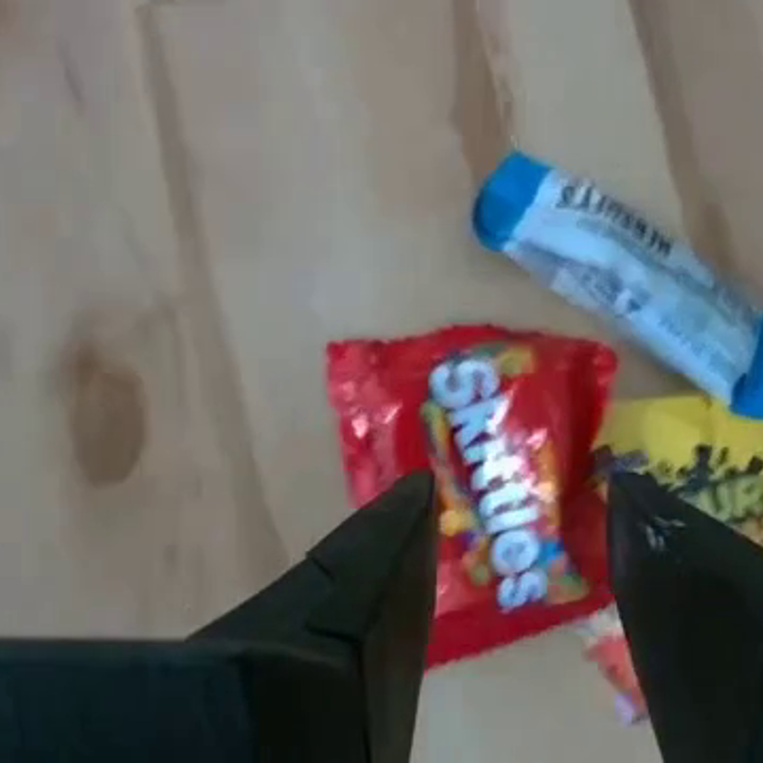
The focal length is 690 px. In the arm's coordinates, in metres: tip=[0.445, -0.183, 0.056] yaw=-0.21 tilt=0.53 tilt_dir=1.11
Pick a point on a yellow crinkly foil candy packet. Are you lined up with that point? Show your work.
Yellow crinkly foil candy packet: pixel (728, 458)
Where the gripper would land: (480, 505)
Error right in the picture: about 0.064 m
Error up in the picture: about 0.011 m
Picture right, in the arm's axes = (cos(yaw), sin(yaw)) = (cos(-0.21), sin(-0.21)) = (0.978, -0.208)
Picture up, in the arm's axes = (-sin(yaw), cos(yaw)) = (0.208, 0.978)
Move = error right * picture right + error up * picture up = 0.064 * (0.978, -0.208) + 0.011 * (0.208, 0.978) = (0.065, -0.003) m
New position = tip + move = (0.445, -0.183) + (0.065, -0.003) = (0.510, -0.186) m
Length of the move = sqrt(0.065^2 + (-0.003)^2) = 0.065 m
Lined up (within 0.02 m)? 0.065 >= 0.02, so no
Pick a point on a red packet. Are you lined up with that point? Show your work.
Red packet: pixel (469, 401)
Where the gripper would land: (480, 505)
Error right in the picture: about -0.003 m
Error up in the picture: about 0.023 m
Picture right, in the arm's axes = (cos(yaw), sin(yaw)) = (cos(-0.21), sin(-0.21)) = (0.978, -0.208)
Picture up, in the arm's axes = (-sin(yaw), cos(yaw)) = (0.208, 0.978)
Move = error right * picture right + error up * picture up = -0.003 * (0.978, -0.208) + 0.023 * (0.208, 0.978) = (0.002, 0.023) m
New position = tip + move = (0.445, -0.183) + (0.002, 0.023) = (0.447, -0.160) m
Length of the move = sqrt(0.002^2 + 0.023^2) = 0.023 m
Lined up (within 0.02 m)? 0.023 >= 0.02, so no
